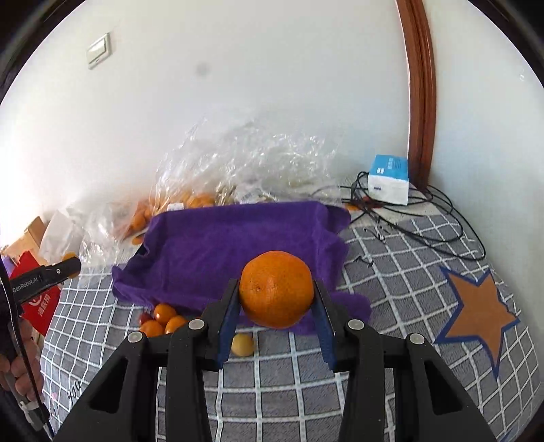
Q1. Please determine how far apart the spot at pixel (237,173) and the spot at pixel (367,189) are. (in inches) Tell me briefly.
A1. Somewhere around 11.5 inches.

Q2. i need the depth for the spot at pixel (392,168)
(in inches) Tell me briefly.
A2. That's 15.1 inches.

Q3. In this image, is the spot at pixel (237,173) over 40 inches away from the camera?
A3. no

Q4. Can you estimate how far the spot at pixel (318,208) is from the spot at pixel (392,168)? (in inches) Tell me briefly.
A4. Estimated: 8.1 inches.

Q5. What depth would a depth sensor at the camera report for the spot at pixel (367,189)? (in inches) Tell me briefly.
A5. 17.3 inches or so.

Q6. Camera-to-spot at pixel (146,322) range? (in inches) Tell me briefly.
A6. 8.8 inches or so.

